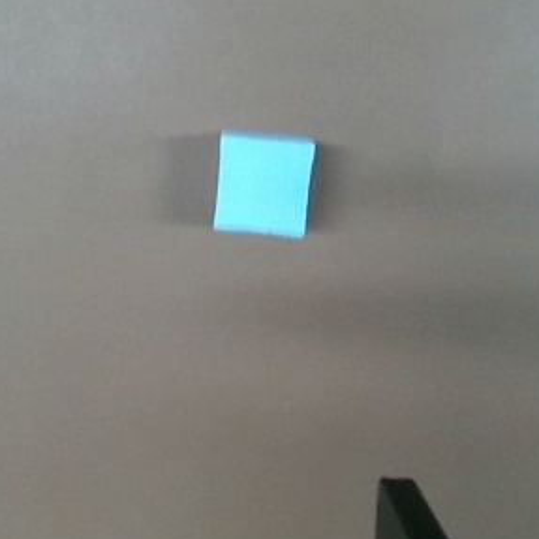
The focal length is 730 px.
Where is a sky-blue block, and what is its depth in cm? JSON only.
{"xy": [263, 188], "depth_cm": 46.0}
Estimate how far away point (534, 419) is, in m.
0.543
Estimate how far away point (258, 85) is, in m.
0.508
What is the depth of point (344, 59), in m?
0.502
